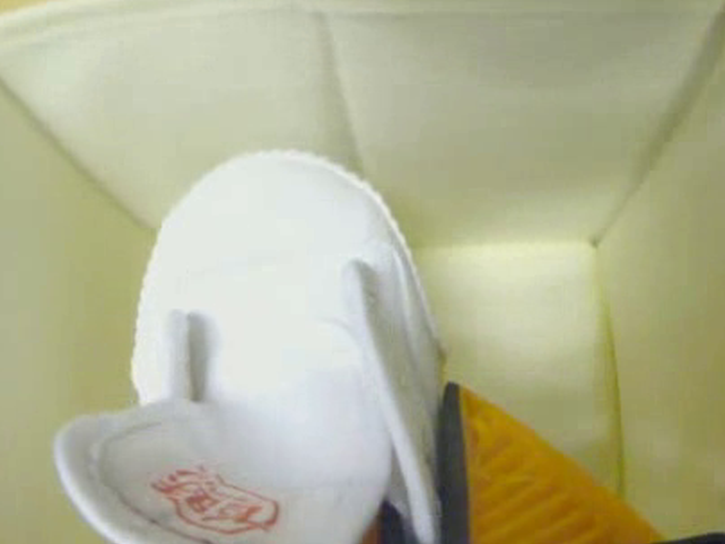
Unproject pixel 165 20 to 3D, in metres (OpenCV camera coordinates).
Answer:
(-0.049, -0.067, 0.124)

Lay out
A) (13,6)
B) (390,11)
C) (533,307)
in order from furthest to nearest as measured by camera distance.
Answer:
(13,6), (533,307), (390,11)

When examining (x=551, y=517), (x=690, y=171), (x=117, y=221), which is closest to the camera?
(x=551, y=517)

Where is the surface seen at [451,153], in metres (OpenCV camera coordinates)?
(0.028, -0.043, 0.181)

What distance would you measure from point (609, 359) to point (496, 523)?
16.9 cm

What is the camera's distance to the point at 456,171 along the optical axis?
192 millimetres

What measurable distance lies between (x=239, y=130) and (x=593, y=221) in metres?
0.147

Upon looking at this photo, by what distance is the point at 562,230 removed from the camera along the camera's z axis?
0.785 ft

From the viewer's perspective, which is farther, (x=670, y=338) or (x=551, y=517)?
(x=670, y=338)

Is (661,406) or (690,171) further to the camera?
(661,406)

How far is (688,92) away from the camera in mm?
136

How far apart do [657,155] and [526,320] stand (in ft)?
0.354

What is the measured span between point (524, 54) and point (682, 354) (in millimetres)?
114

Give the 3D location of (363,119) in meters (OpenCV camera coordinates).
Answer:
(0.000, -0.050, 0.164)

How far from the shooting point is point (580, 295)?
0.819 feet

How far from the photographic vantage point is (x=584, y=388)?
0.792 feet

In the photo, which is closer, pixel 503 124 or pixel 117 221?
pixel 503 124

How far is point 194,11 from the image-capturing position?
12.2 cm

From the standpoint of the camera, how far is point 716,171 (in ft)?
0.426

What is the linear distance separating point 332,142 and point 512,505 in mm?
128

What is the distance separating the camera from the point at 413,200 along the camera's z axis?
215 millimetres

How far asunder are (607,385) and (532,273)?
67mm

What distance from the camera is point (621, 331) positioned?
0.745 feet
